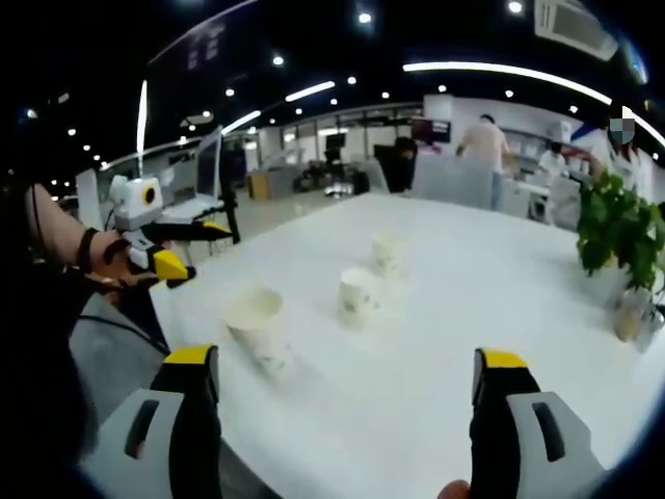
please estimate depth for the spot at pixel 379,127 About 5336 mm.
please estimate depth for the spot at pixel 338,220 About 833 mm.
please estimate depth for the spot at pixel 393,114 About 5032 mm.
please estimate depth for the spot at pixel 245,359 About 275 mm.
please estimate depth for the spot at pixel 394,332 About 316 mm.
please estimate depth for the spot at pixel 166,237 About 249 mm.
